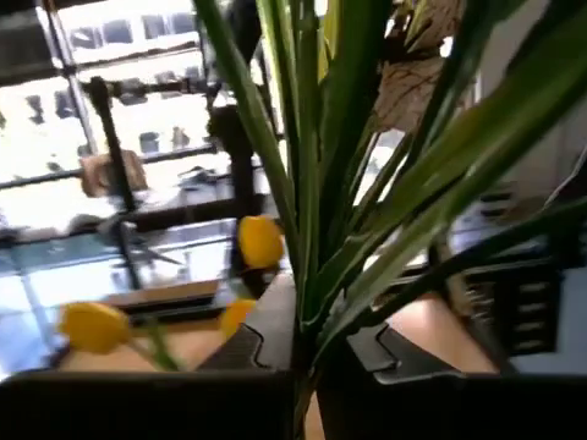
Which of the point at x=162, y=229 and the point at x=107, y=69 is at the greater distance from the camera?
My answer is the point at x=107, y=69.
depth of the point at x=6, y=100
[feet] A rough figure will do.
It's about 10 ft away.
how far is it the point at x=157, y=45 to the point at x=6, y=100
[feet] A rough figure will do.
~4 ft
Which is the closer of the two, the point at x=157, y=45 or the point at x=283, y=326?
The point at x=283, y=326 is in front.
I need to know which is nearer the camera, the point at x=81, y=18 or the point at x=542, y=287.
It looks like the point at x=542, y=287 is nearer.
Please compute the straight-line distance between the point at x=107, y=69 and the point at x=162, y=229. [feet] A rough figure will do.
About 8 ft.
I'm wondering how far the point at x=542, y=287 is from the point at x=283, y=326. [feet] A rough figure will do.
~3 ft
